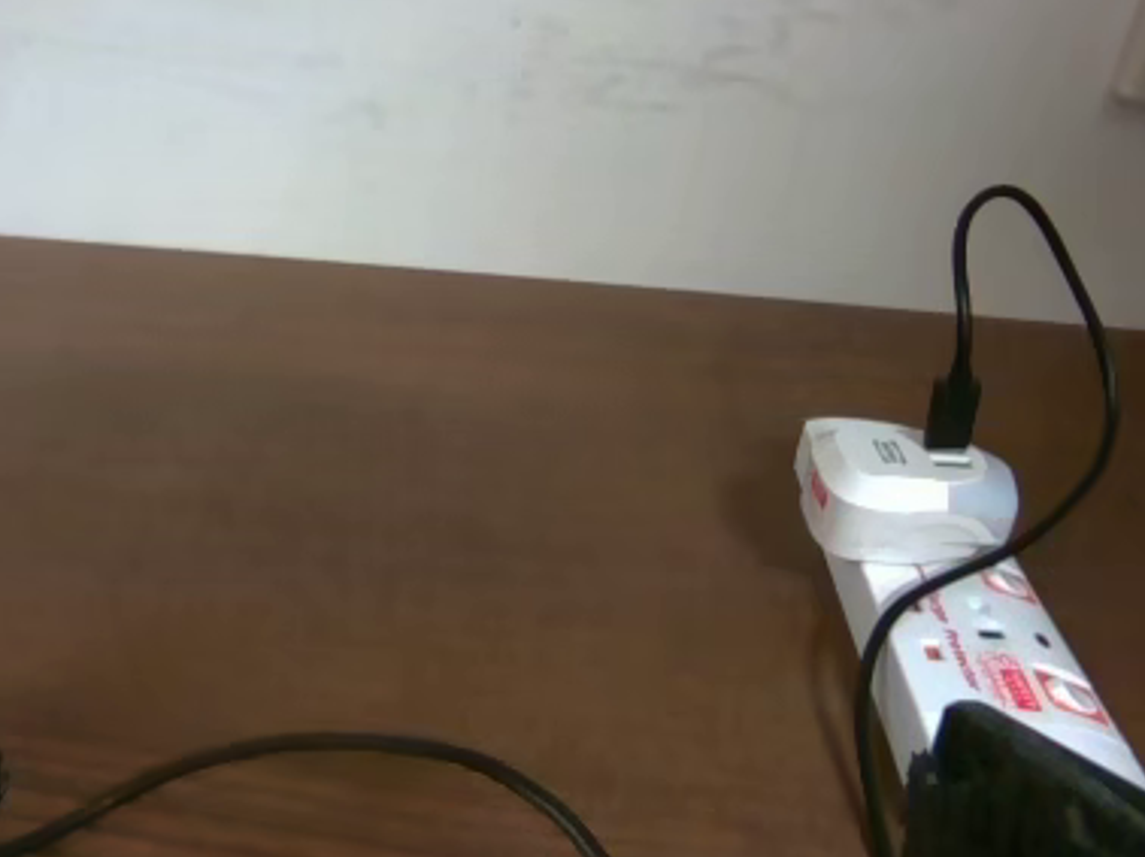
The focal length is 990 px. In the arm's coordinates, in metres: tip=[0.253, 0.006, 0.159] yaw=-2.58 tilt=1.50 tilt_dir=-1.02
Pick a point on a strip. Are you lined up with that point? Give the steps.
Strip: pixel (989, 643)
Going straight down, the gripper lands: below the image
Gap right in the image ≈ 0.179 m
Gap up in the image ≈ 0.173 m
Image right, in the arm's axes = (cos(yaw), sin(yaw)) = (cos(-2.58), sin(-2.58)) = (-0.846, -0.533)
Image up, in the arm's axes = (-sin(yaw), cos(yaw)) = (0.533, -0.846)
Move = gap right × image right + gap up × image up = 0.179 × (-0.846, -0.533) + 0.173 × (0.533, -0.846) = (-0.059, -0.242) m
New position = tip + move = (0.253, 0.006) + (-0.059, -0.242) = (0.194, -0.236) m
Distance to move = √((-0.059)² + (-0.242)²) = 0.249 m
Lined up (within 0.02 m)? 0.249 ≥ 0.02, so no
